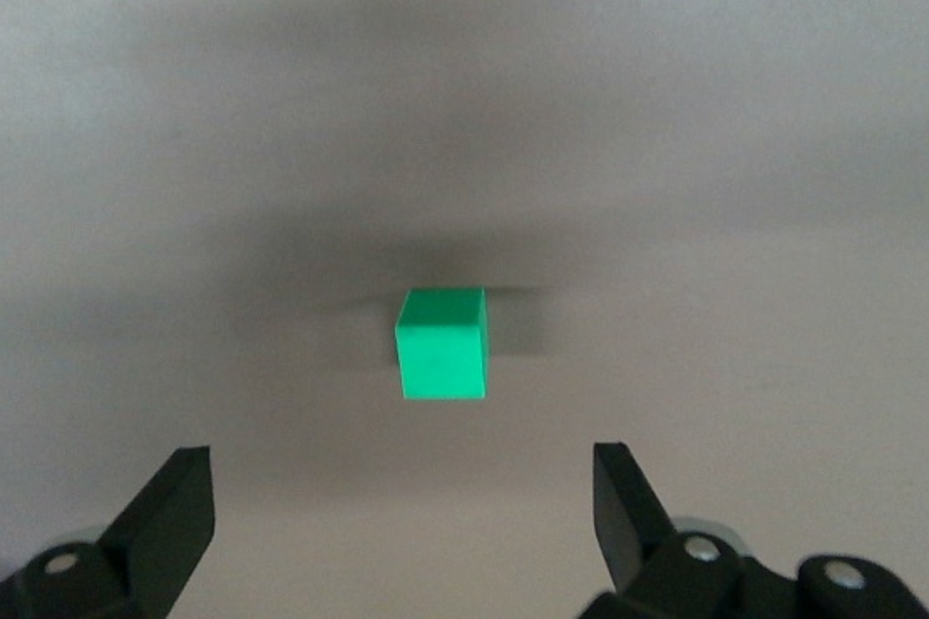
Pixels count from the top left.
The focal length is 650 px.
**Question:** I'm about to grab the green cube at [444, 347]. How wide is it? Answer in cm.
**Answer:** I'd put it at 3.7 cm.

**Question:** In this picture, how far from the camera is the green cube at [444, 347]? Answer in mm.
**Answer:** Estimated at 266 mm.

